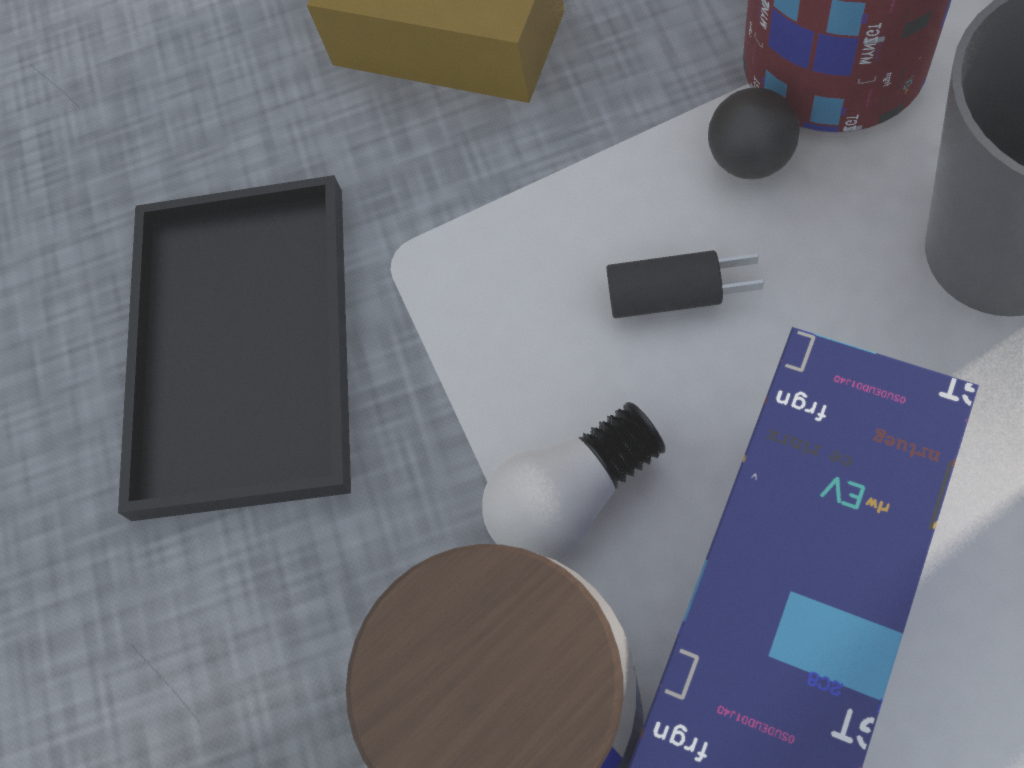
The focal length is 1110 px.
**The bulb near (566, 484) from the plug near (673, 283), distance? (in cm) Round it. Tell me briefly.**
Best guess: 10 centimeters.

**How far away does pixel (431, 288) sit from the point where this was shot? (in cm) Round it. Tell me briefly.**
Approximately 51 centimeters.

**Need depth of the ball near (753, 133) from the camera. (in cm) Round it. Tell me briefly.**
Estimated at 47 centimeters.

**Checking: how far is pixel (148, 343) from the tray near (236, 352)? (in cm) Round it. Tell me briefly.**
That's roughly 4 centimeters.

